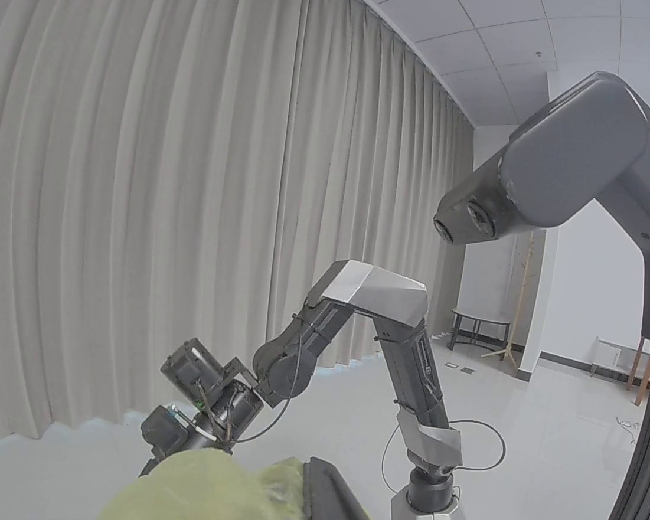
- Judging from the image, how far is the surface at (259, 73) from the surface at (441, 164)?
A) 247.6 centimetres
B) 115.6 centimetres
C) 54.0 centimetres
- A
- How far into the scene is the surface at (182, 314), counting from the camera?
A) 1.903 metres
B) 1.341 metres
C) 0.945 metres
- B
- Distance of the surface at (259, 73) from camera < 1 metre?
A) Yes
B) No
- B
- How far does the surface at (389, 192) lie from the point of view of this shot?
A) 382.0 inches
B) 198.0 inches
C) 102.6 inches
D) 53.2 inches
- C
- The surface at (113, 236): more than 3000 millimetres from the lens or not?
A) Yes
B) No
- B
